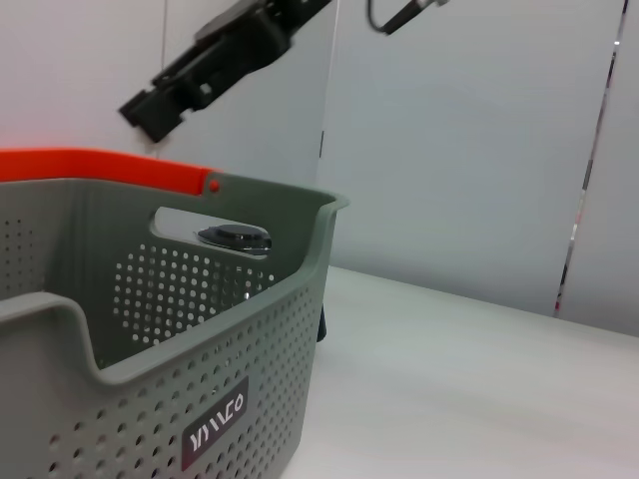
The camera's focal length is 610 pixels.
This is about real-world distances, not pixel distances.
What is the direct line distance between the point at (105,191) and the point at (400,396)? 316 mm
What is the direct line distance between the point at (172,137) and the point at (69,393)? 472 mm
What is the direct line distance between the point at (95,450) and the point at (632,416)? 529 mm
Please report the distance between the lens and the point at (172,137). 637 mm
Work out how far the point at (174,288) is from the camera's viewpoint. 513 mm
How far does the camera sit from the point at (69,393)? 198 mm
What's the depth of the point at (105,191) in this frame? 509 mm
